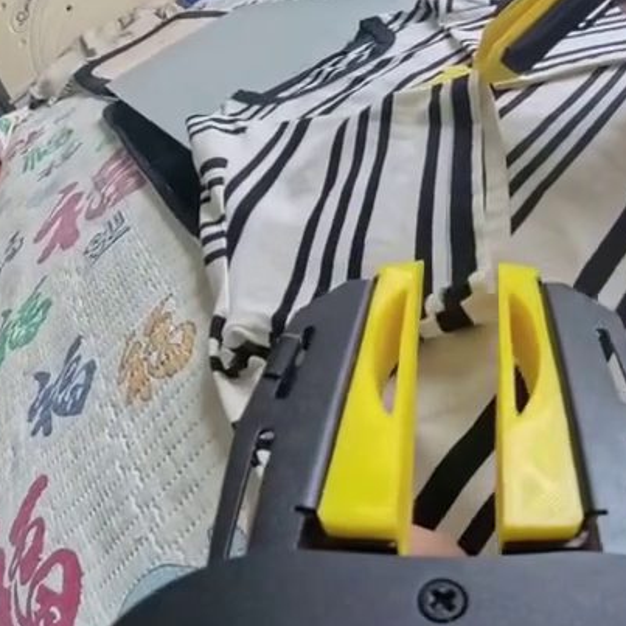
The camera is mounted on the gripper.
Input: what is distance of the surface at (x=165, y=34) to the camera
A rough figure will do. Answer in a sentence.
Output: The camera is 1212 millimeters from the surface at (x=165, y=34).
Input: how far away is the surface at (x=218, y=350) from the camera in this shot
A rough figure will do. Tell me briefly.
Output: Estimated at 240 millimeters.
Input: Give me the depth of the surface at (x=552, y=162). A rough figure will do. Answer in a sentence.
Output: I'd say 231 millimeters.
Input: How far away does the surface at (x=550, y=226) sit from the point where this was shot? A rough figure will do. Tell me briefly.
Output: Roughly 204 millimeters.
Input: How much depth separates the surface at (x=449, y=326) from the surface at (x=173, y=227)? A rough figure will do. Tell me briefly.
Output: About 189 millimeters.
